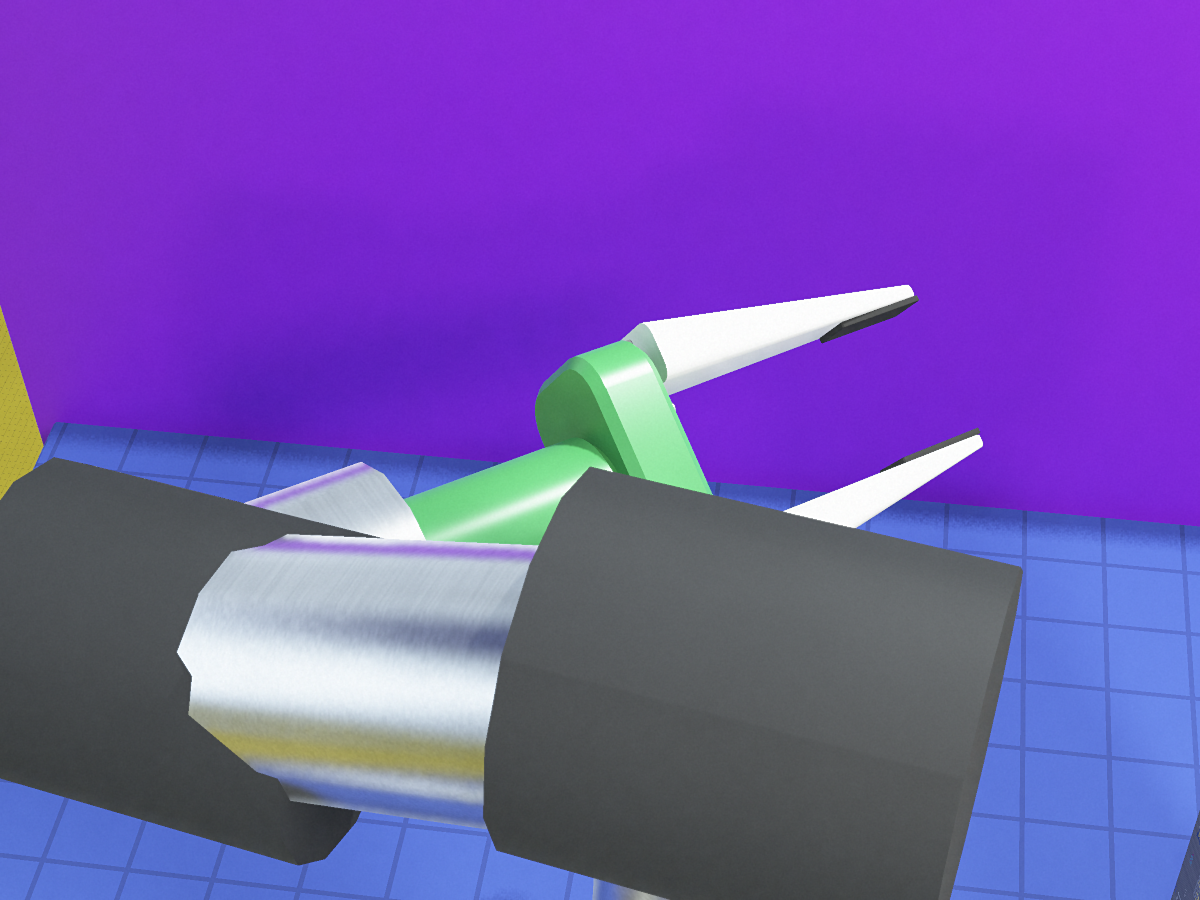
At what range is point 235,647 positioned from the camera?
56.0cm

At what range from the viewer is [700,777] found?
46.3 cm

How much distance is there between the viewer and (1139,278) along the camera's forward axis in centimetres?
96.9

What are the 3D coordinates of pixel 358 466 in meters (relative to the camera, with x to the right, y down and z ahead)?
(-0.075, 0.005, 0.643)

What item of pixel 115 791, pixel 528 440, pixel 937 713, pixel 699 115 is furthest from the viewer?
pixel 528 440

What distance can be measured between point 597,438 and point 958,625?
0.229 metres

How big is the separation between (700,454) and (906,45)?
279 mm

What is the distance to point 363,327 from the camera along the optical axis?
41.97 inches

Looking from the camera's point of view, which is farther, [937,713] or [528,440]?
[528,440]

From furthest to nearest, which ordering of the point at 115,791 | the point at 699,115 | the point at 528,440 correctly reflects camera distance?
the point at 528,440, the point at 699,115, the point at 115,791

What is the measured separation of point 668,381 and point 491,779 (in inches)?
9.27

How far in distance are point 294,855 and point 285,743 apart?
5.3 centimetres

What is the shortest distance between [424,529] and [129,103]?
1.400 feet

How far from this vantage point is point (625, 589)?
0.473 m

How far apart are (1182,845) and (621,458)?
0.423 metres

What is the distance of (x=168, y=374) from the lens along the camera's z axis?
111.3cm

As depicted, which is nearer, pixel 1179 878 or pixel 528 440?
pixel 1179 878

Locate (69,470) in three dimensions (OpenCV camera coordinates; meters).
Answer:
(-0.158, 0.006, 0.619)

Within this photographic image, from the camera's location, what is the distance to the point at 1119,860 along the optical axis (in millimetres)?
942

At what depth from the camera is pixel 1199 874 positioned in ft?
2.681

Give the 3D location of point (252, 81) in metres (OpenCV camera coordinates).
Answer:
(-0.161, -0.170, 0.962)

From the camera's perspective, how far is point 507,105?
0.951m
